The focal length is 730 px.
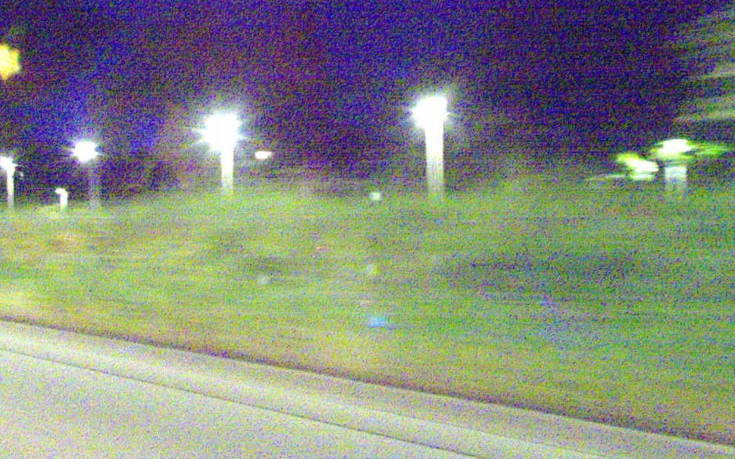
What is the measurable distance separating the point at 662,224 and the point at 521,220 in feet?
4.54

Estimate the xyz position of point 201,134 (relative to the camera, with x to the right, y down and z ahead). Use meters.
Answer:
(-8.27, -4.58, 35.58)

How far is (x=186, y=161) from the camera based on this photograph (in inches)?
1556

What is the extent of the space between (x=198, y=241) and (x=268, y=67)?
28710mm

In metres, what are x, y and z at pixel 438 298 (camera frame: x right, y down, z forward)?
(0.66, 0.64, 7.14)

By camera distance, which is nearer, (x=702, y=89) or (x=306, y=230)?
(x=306, y=230)

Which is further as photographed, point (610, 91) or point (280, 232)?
point (610, 91)

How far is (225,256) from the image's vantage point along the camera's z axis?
9.66 m

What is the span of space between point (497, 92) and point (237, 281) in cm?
2370

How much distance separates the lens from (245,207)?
1038 centimetres

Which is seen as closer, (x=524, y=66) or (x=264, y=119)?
(x=524, y=66)

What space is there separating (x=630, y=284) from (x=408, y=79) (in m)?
25.8

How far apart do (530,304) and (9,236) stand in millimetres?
11345

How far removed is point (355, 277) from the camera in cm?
823

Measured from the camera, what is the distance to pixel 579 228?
696 cm

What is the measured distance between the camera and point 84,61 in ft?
50.4

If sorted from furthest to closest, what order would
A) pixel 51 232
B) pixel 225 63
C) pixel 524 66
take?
pixel 225 63 > pixel 524 66 > pixel 51 232

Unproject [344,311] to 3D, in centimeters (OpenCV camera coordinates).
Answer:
(-23, 75, 700)

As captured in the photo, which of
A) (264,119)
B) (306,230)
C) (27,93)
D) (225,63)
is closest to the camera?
(306,230)

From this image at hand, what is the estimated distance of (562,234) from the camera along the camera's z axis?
7510 mm

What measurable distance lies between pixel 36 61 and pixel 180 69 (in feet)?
56.0

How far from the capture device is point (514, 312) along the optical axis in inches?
270

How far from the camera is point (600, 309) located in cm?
640
